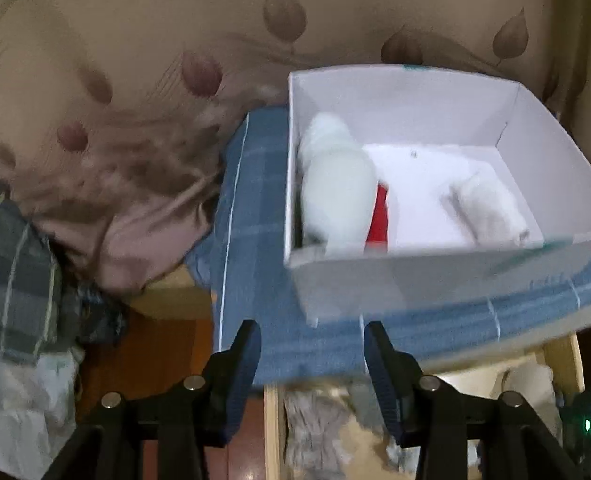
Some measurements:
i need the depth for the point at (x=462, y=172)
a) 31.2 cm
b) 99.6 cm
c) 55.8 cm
a
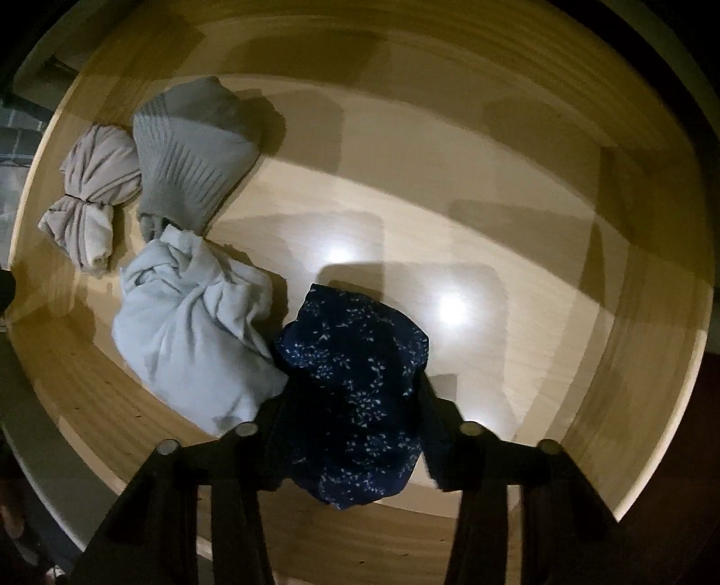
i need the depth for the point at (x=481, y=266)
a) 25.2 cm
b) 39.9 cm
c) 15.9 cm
c
